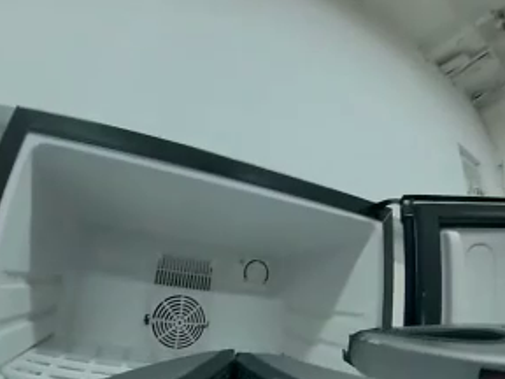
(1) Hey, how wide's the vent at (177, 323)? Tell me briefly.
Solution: Side to side, the width of the vent at (177, 323) is about 82 mm.
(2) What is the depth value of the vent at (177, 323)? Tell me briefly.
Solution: Along the camera's viewing axis, the vent at (177, 323) is 373 mm out.
